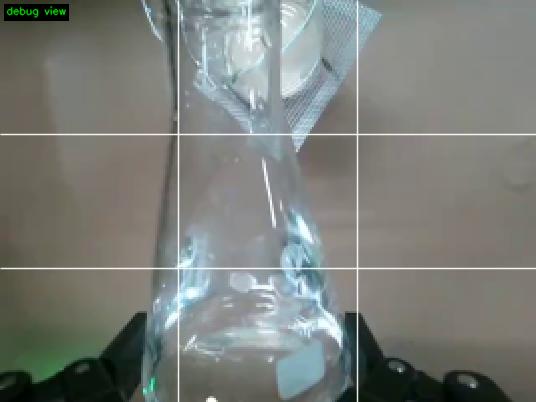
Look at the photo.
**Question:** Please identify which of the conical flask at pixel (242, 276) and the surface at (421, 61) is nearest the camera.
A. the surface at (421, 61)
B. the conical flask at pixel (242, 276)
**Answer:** B.

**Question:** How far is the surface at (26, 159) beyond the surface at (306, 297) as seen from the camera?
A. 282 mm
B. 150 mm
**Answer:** A.

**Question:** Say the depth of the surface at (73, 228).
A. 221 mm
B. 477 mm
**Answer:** B.

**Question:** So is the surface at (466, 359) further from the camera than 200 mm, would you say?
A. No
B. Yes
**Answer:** B.

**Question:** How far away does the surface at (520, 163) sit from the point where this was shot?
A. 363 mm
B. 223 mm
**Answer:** A.

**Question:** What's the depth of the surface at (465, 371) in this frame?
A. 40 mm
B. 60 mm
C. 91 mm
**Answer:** C.

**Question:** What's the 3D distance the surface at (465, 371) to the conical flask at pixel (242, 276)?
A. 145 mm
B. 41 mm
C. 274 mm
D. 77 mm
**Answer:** A.

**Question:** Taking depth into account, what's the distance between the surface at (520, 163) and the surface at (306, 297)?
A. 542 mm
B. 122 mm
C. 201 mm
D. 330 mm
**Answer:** D.

